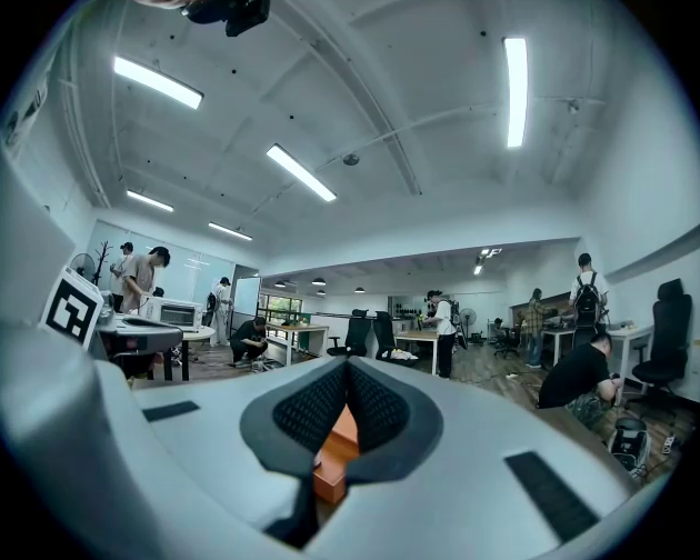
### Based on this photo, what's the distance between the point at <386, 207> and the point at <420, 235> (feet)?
3.4 feet

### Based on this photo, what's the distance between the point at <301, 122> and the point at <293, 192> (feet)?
5.8 feet

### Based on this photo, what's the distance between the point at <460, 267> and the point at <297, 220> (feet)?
17.4 feet

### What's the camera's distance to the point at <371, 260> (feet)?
11.1 feet

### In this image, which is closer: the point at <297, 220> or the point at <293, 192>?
the point at <293, 192>

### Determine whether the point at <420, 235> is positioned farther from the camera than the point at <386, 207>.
no

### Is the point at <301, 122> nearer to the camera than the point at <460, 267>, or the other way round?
the point at <301, 122>

